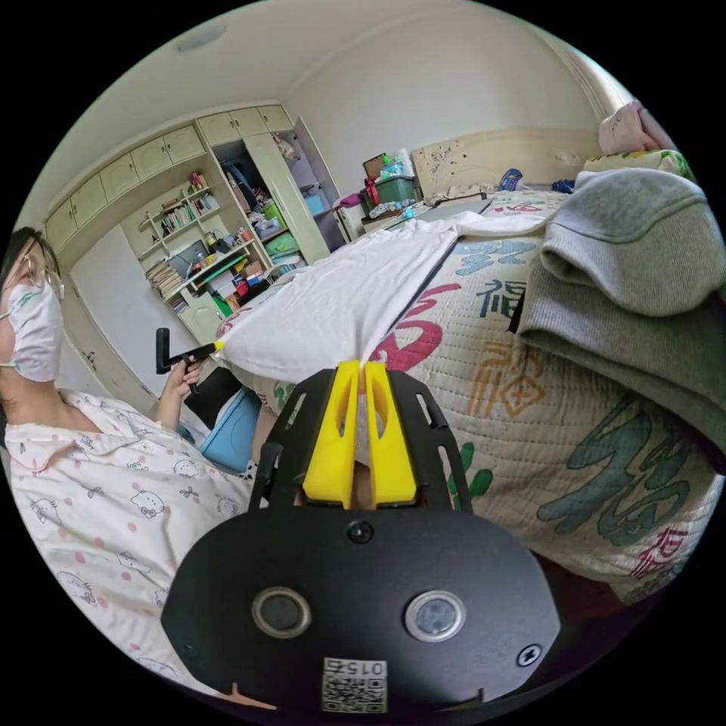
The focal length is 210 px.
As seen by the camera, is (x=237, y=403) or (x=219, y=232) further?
(x=219, y=232)

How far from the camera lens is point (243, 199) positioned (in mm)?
2623

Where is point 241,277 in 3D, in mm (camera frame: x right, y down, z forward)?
(-2248, -1633, 3340)

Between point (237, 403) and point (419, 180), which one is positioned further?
point (419, 180)

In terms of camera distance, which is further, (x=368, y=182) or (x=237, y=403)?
(x=368, y=182)

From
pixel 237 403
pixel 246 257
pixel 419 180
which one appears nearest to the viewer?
pixel 237 403

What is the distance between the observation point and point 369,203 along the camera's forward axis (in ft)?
9.36

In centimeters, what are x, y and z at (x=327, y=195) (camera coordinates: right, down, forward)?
(-73.5, -347.9, 349.2)

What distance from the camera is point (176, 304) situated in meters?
2.50

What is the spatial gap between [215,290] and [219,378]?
2.80 meters

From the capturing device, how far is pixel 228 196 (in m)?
2.45

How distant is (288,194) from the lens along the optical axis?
9.936 feet

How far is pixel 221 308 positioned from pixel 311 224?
2297 millimetres

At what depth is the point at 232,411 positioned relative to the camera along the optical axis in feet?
3.38

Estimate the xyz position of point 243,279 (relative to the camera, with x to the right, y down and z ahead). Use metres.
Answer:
(-2.209, -1.594, 3.369)

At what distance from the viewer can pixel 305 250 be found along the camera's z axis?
366.6 centimetres

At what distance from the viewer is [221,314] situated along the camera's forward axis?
2958 millimetres

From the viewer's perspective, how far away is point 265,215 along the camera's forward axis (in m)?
3.08

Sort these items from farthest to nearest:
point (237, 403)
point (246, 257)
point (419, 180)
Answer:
1. point (246, 257)
2. point (419, 180)
3. point (237, 403)

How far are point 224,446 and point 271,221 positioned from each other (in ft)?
12.45

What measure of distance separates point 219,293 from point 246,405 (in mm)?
3071

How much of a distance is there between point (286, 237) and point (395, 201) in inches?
81.38

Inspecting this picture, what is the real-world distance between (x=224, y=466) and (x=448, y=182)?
3897 millimetres
